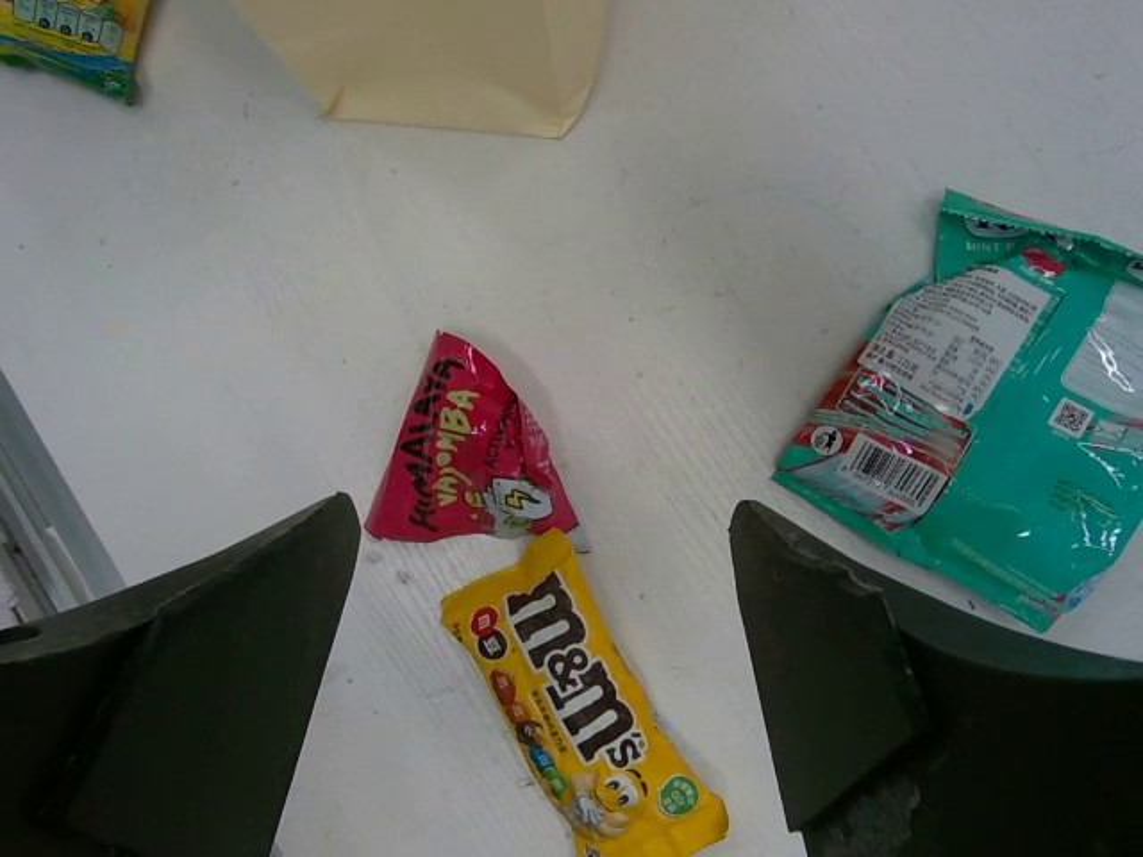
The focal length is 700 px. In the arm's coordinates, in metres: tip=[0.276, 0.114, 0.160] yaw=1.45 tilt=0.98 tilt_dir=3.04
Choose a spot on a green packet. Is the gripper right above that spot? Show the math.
Green packet: pixel (84, 40)
Spot straight below the gripper: (565, 511)
Gap right in the picture ≈ -0.206 m
Gap up in the picture ≈ 0.197 m
Picture right, in the arm's axes = (cos(yaw), sin(yaw)) = (cos(1.45), sin(1.45)) = (0.121, 0.993)
Picture up, in the arm's axes = (-sin(yaw), cos(yaw)) = (-0.993, 0.121)
Move = gap right · picture right + gap up · picture up = -0.206 · (0.121, 0.993) + 0.197 · (-0.993, 0.121) = (-0.221, -0.181) m
Target = tip + move = (0.276, 0.114) + (-0.221, -0.181) = (0.055, -0.067) m
Distance to move = √((-0.221)² + (-0.181)²) = 0.286 m
Lined up (within 0.02 m)? 0.286 ≥ 0.02, so no
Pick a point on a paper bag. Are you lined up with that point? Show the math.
Paper bag: pixel (509, 66)
Spot straight below the gripper: (565, 511)
Gap right in the picture ≈ -0.023 m
Gap up in the picture ≈ 0.176 m
Picture right, in the arm's axes = (cos(yaw), sin(yaw)) = (cos(1.45), sin(1.45)) = (0.121, 0.993)
Picture up, in the arm's axes = (-sin(yaw), cos(yaw)) = (-0.993, 0.121)
Move = gap right · picture right + gap up · picture up = -0.023 · (0.121, 0.993) + 0.176 · (-0.993, 0.121) = (-0.178, -0.002) m
Target = tip + move = (0.276, 0.114) + (-0.178, -0.002) = (0.098, 0.112) m
Distance to move = √((-0.178)² + (-0.002)²) = 0.178 m
Lined up (within 0.02 m)? 0.178 ≥ 0.02, so no
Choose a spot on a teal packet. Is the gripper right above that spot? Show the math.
Teal packet: pixel (974, 441)
Spot straight below the gripper: (565, 511)
Gap right in the picture ≈ 0.156 m
Gap up in the picture ≈ 0.027 m
Picture right, in the arm's axes = (cos(yaw), sin(yaw)) = (cos(1.45), sin(1.45)) = (0.121, 0.993)
Picture up, in the arm's axes = (-sin(yaw), cos(yaw)) = (-0.993, 0.121)
Move = gap right · picture right + gap up · picture up = 0.156 · (0.121, 0.993) + 0.027 · (-0.993, 0.121) = (-0.008, 0.158) m
Target = tip + move = (0.276, 0.114) + (-0.008, 0.158) = (0.268, 0.272) m
Distance to move = √((-0.008)² + 0.158²) = 0.158 m
Lined up (within 0.02 m)? 0.158 ≥ 0.02, so no
